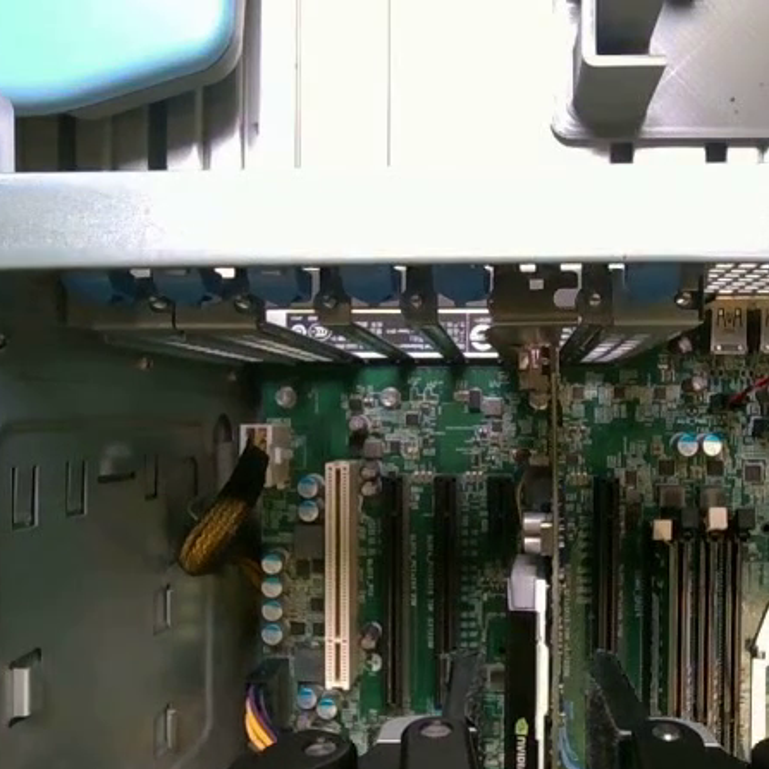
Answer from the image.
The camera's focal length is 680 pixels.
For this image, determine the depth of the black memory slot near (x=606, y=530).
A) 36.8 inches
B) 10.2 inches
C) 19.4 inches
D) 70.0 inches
B) 10.2 inches
